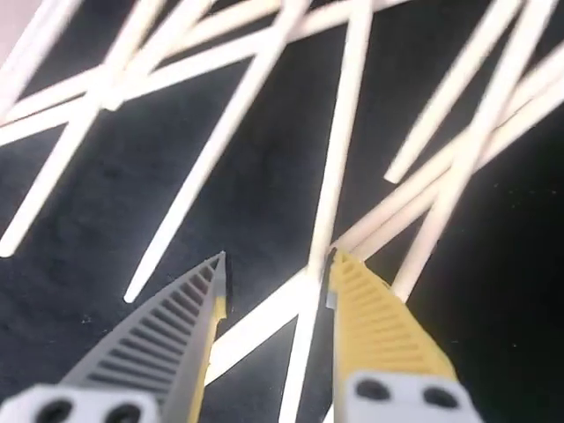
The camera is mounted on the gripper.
The picture puts the spot at (x=490, y=261) at a depth of 12.9 cm.
The distance separating the spot at (x=172, y=76) and the spot at (x=485, y=44) is roughly 9.9 cm.
Comparing how far the spot at (x=433, y=352) and the spot at (x=172, y=76) are from the camera, the farther is the spot at (x=172, y=76).
